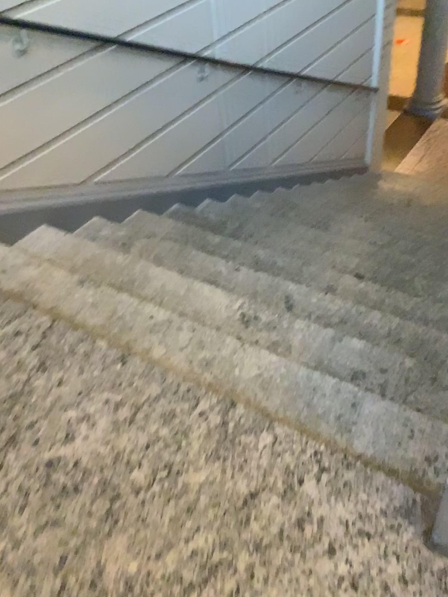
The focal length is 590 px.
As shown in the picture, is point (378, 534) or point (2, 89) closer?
point (378, 534)

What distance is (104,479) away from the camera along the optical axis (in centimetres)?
150

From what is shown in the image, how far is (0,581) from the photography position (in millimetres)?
1339

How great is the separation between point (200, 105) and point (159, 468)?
114 inches

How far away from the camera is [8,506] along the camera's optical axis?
147 centimetres

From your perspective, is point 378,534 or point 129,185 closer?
point 378,534

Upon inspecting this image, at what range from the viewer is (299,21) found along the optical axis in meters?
4.61

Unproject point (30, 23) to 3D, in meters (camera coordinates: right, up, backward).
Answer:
(-0.86, 1.22, -2.58)

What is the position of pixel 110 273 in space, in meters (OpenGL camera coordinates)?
(-0.50, 0.11, -2.56)

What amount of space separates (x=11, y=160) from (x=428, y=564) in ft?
7.83

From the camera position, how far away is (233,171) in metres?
4.43

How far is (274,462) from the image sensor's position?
1.48 meters

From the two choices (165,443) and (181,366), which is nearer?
(165,443)

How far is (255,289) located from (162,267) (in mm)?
446

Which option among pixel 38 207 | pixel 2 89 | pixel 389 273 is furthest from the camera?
pixel 389 273

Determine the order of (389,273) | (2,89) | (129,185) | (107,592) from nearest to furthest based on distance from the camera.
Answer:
1. (107,592)
2. (2,89)
3. (389,273)
4. (129,185)

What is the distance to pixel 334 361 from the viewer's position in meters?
2.07

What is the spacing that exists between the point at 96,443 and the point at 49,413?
188 mm

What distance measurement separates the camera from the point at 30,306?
2.18 metres

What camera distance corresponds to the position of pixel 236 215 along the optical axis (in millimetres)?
3888

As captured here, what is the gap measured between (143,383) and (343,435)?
0.60m

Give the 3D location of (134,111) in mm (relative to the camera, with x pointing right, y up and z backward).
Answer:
(-510, 1069, -3335)

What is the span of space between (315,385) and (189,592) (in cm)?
78
